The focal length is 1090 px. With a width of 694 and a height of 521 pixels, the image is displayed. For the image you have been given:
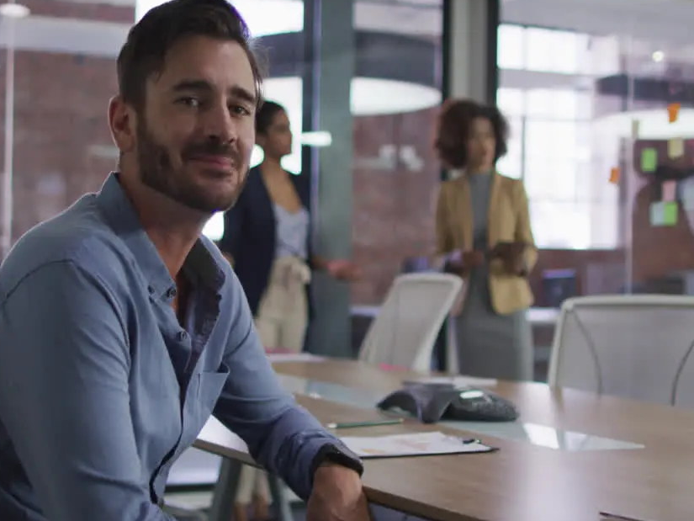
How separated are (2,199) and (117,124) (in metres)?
3.79

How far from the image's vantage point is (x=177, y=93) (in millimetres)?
1514

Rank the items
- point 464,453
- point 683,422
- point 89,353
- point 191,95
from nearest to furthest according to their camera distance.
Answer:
1. point 89,353
2. point 191,95
3. point 464,453
4. point 683,422

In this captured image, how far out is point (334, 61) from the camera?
235 inches

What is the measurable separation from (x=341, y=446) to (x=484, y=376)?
10.9ft

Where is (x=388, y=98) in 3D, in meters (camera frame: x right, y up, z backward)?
(0.23, 0.91, -6.15)

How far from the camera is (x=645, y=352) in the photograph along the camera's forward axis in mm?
2907

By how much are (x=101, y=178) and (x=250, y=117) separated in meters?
3.96

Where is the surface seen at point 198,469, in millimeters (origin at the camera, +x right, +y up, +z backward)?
(-747, -1047, -5487)

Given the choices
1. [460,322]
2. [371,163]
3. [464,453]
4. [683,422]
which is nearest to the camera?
[464,453]

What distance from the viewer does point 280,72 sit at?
581cm

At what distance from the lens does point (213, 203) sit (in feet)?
5.00

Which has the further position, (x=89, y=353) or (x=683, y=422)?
(x=683, y=422)

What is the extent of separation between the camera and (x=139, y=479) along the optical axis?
1303 mm

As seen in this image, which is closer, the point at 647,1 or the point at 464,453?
the point at 464,453

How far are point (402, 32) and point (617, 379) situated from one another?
366 cm

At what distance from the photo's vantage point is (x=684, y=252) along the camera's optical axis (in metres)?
4.75

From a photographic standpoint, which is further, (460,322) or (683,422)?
(460,322)

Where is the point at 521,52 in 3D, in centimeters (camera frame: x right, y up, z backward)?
(96, 114, -602)

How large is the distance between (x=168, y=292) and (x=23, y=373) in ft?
0.87

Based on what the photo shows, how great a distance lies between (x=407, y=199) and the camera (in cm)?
620

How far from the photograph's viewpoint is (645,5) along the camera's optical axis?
5.00 m

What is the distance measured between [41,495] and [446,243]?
378 cm
